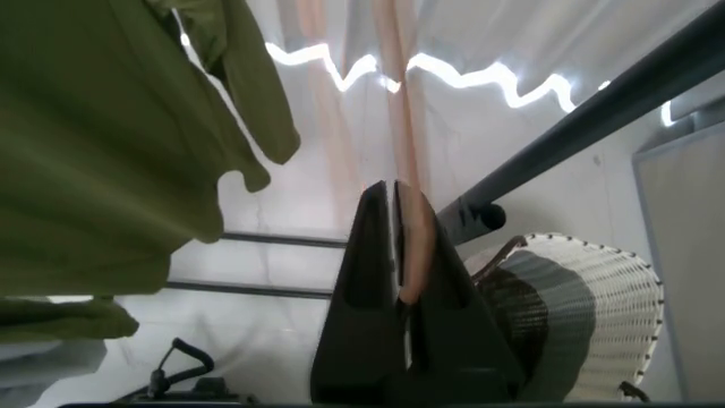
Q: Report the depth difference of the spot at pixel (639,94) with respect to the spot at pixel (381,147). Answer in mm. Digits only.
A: -973
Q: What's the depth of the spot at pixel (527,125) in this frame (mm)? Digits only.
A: 1205
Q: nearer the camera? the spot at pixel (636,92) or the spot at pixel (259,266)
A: spot at pixel (636,92)
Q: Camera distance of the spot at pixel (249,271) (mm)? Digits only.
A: 1012
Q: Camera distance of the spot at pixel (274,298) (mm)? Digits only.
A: 1009
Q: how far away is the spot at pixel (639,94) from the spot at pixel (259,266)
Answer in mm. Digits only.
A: 972
